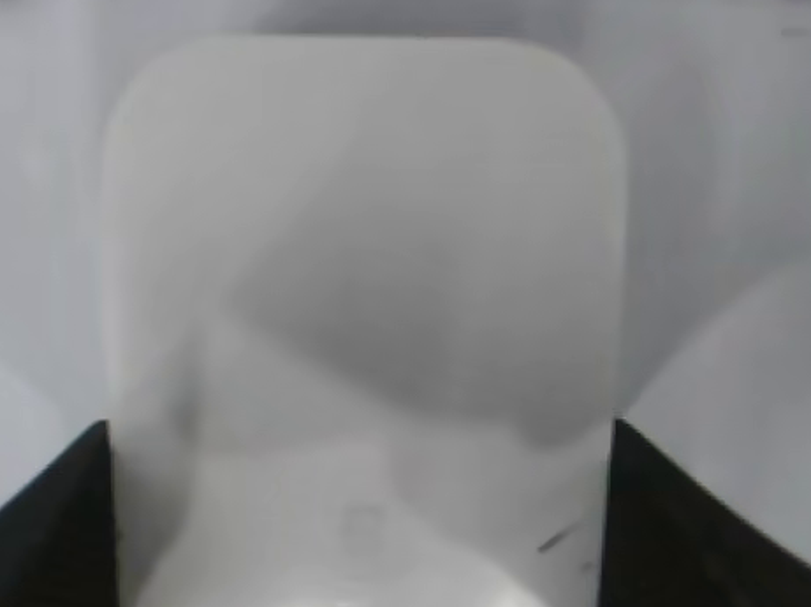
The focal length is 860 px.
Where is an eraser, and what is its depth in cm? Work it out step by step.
Position in the image: (363, 377)
Opposite edges: (115, 390), (613, 390)
Span in the image = 613 − 115 = 498 px
Physical span ≈ 5.8 cm
Distance = focal length × physical span ÷ span in the image = 860 × 5.8 ÷ 498 = 10.0 cm
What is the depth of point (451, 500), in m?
0.103
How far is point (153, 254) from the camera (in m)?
0.097
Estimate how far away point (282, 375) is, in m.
0.100
